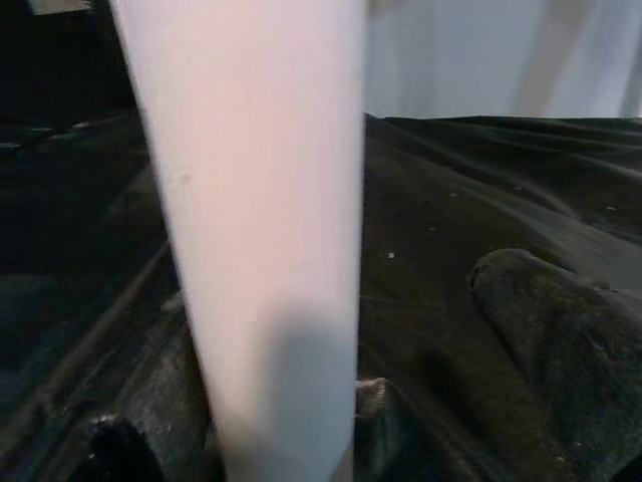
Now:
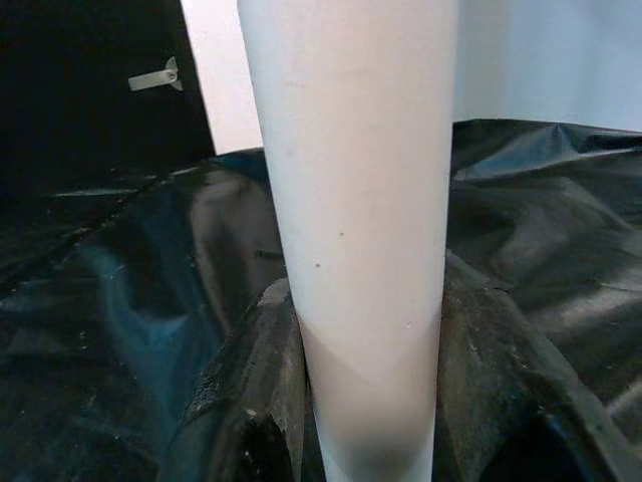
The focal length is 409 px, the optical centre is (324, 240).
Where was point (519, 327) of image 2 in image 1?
on the gripper
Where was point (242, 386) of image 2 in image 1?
on the gripper
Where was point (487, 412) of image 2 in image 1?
on the gripper
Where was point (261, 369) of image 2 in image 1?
on the gripper
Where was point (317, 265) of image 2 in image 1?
moved
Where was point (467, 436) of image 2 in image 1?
on the gripper
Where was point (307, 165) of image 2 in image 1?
moved
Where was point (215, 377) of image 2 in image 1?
on the gripper
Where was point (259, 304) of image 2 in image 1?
on the gripper
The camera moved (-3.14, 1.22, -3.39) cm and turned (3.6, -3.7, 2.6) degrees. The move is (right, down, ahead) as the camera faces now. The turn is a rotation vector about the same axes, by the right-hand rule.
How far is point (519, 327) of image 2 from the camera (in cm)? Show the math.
In image 1: it moves with the camera, so can't triangulate
Depth by eye ~ 6.6 cm
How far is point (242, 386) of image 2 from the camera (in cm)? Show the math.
In image 1: it moves with the camera, so can't triangulate
Depth by eye ~ 6.1 cm
